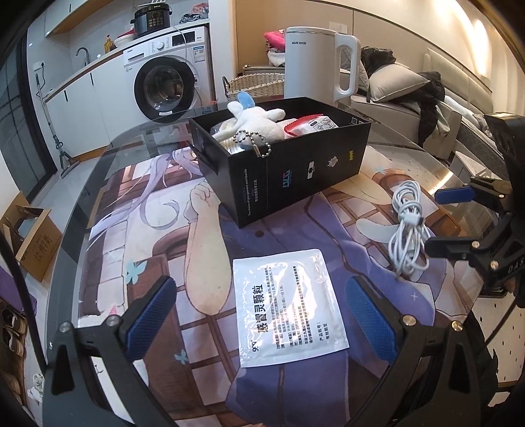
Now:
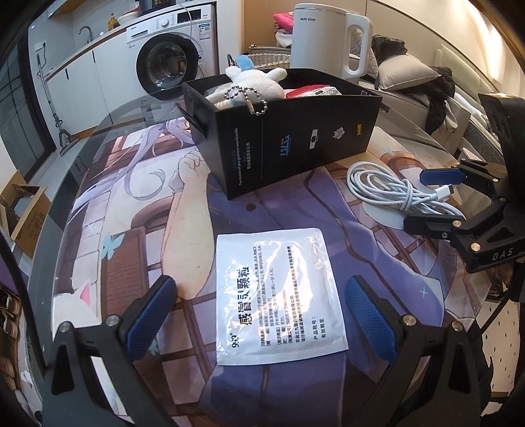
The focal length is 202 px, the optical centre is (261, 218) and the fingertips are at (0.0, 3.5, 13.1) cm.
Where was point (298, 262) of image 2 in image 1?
[303, 278]
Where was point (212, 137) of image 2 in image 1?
[224, 175]
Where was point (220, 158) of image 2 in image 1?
[232, 195]
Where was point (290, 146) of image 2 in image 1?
[291, 178]
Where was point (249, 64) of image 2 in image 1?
[250, 102]
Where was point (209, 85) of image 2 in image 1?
[214, 121]
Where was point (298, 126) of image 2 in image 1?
[297, 161]
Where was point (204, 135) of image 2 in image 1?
[215, 172]
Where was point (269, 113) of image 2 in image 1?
[272, 154]
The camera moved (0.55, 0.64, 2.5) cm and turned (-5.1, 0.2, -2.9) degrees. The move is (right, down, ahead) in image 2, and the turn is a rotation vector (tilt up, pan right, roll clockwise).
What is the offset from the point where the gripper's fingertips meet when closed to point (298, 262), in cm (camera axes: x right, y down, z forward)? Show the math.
In image 1: (303, 278)
Lens distortion: small
With the camera's turn undone = (303, 278) rotated by (5.1, -0.2, 2.9) degrees = (299, 261)
Disparity in x = 299 - 298 = 1 px, too small to triangulate
Estimated depth ≈ 12.1 cm
Right of the camera = (x - centre x) · depth / focal length = (298 - 261) · 12.1 / 202 = 2.2 cm
Down from the camera = (y - centre y) · depth / focal length = (262 - 218) · 12.1 / 202 = 2.6 cm
From the fingertips = (right, down, depth) - fingertips = (2.2, 2.6, 12.1) - (0.0, 3.5, 13.1) = (2.2, -0.9, -1.0) cm
Would closing now pinch that exact spot? maybe
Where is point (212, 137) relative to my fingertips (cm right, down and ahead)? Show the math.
In image 1: (224, 175)
Lens distortion: too large to triangulate
Estimated depth ≈ 12.5 cm
Right of the camera ≈ -3.3 cm
Down from the camera ≈ -5.4 cm
From the fingertips = (right, down, depth) - fingertips = (-3.3, -5.4, 12.5) - (0.0, 3.5, 13.1) = (-3.3, -8.9, -0.6) cm
Would closing now pinch that exact spot? no
